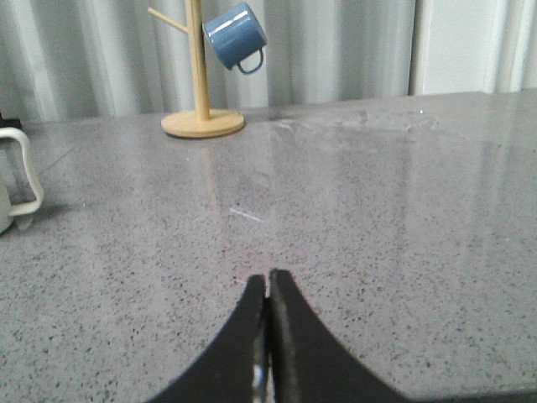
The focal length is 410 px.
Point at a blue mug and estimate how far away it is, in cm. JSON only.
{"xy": [235, 37], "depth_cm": 57.1}
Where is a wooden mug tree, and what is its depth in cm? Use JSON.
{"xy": [202, 121], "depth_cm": 63.3}
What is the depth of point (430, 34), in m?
0.73
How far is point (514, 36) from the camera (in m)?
0.72
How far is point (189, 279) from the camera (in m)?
0.28
